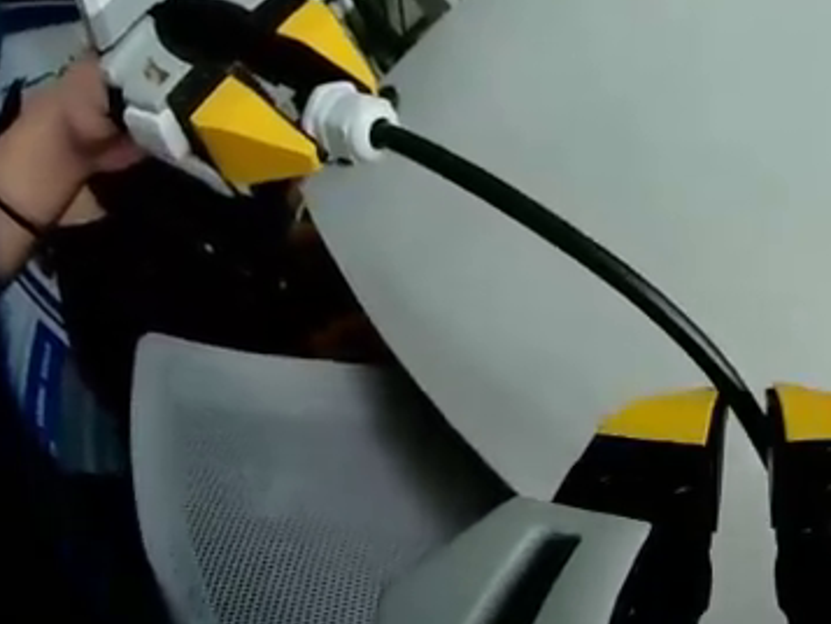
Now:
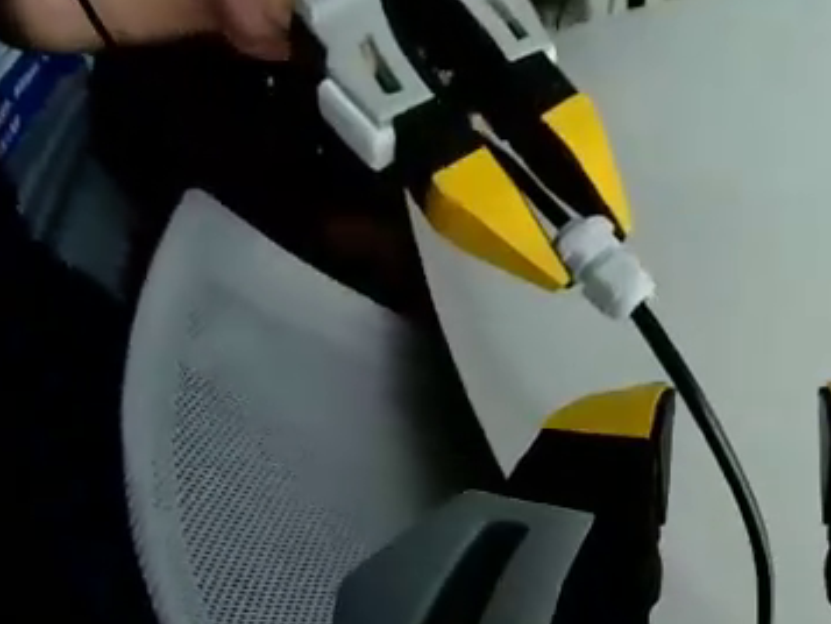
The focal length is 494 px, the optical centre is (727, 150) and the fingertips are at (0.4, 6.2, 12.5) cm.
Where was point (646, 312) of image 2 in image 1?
[403, 138]
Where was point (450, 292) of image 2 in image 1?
[385, 311]
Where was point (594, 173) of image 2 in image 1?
[329, 52]
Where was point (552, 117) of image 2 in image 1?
[287, 27]
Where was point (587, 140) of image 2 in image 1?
[320, 31]
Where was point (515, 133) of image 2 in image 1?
[263, 59]
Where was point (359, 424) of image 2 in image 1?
[363, 479]
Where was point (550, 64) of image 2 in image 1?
out of view
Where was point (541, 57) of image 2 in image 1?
out of view
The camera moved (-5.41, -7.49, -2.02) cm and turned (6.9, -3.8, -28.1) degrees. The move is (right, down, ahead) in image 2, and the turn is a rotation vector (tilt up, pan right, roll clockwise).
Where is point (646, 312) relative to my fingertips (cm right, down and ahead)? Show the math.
Same point in image 1: (403, 138)
Lens distortion: too large to triangulate
Depth by eye ~ 13.7 cm
Right of the camera ~ -2.3 cm
Down from the camera ~ 4.7 cm
Offset = (right, down, depth) - fingertips = (-2.3, 4.7, 13.7) - (0.4, 6.2, 12.5) = (-2.7, -1.5, 1.2) cm
Between the fingers? maybe
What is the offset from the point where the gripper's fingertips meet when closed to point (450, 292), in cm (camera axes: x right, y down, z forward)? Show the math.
Same point in image 1: (385, 311)
Lens distortion: too large to triangulate
Depth by eye ~ 29.9 cm
Right of the camera ~ -19.6 cm
Down from the camera ~ 10.0 cm
Offset = (right, down, depth) - fingertips = (-19.6, 10.0, 29.9) - (0.4, 6.2, 12.5) = (-20.0, 3.8, 17.4) cm
Between the fingers? no
